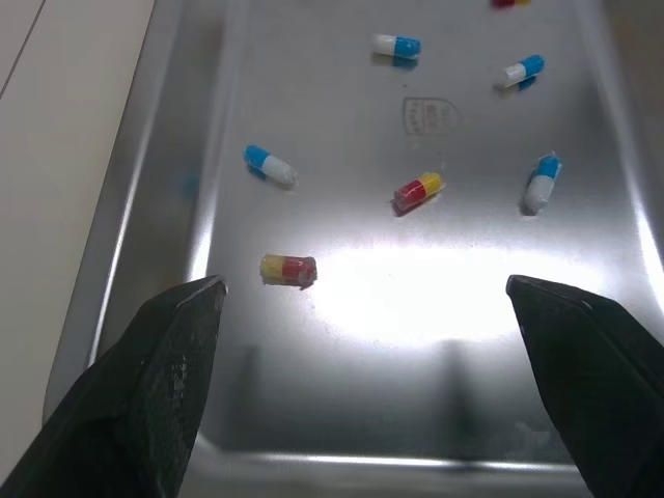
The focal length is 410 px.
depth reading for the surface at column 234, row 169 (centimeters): 16.3
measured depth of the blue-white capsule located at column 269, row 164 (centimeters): 15.5
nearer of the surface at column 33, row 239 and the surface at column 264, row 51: surface at column 33, row 239
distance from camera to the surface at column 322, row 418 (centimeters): 12.5
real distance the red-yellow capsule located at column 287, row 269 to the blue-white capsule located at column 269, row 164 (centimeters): 4.3
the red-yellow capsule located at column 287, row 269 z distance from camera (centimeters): 14.0
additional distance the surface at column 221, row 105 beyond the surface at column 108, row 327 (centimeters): 5.6
